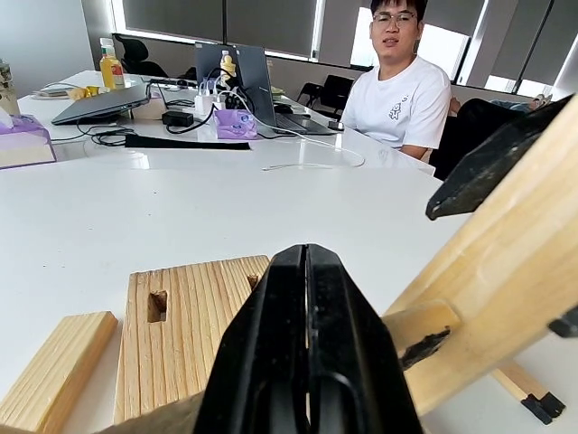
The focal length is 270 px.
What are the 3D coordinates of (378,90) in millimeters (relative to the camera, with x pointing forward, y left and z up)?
(1134, -331, 593)

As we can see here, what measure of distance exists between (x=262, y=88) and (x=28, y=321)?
86.5cm

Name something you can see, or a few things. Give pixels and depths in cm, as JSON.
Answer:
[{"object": "thin crossbar", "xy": [417, 327], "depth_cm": 9.0}]

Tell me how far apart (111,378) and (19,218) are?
11.58 inches

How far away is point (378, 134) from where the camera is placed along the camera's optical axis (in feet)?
3.827

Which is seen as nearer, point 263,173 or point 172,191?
point 172,191

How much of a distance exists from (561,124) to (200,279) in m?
0.263

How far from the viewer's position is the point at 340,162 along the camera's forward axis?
0.719 m

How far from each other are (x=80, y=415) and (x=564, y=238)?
0.872ft

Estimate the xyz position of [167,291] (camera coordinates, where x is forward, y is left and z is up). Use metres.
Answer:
(0.245, 0.117, -0.051)

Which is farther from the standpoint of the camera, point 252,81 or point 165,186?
point 252,81

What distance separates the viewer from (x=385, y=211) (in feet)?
1.640

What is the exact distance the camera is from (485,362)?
0.097 meters

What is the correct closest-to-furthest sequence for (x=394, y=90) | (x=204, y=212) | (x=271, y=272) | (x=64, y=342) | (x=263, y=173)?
(x=271, y=272) < (x=64, y=342) < (x=204, y=212) < (x=263, y=173) < (x=394, y=90)

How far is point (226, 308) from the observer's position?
23.7cm

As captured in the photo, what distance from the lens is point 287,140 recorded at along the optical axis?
853 millimetres

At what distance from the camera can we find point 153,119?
0.841 m

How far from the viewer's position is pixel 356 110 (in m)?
1.236
